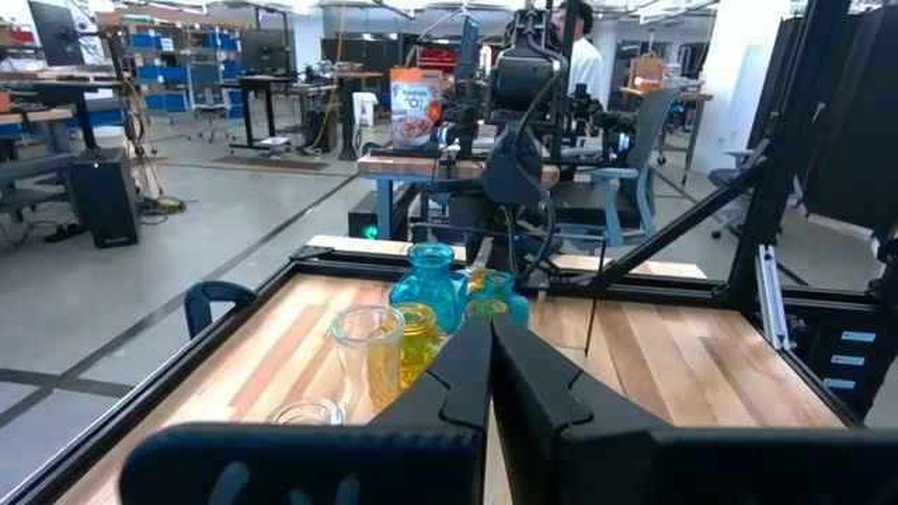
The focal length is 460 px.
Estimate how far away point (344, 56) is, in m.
5.219
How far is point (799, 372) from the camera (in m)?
0.565
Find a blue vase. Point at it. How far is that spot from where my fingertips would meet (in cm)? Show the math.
Where the fingertips would meet: at (494, 336), depth ≈ 11.0 cm
Blue vase: at (431, 286), depth ≈ 43.2 cm
Forward = object depth − fingertip depth = 43.2 − 11.0 = 32.2 cm
Right of the fingertips ≈ -3.0 cm
Down from the fingertips ≈ 0.9 cm
Distance = √(forward² + right² + down²) = √(32.2² + (-3.0)² + 0.9²) = 32.4 cm
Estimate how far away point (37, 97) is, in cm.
326.1
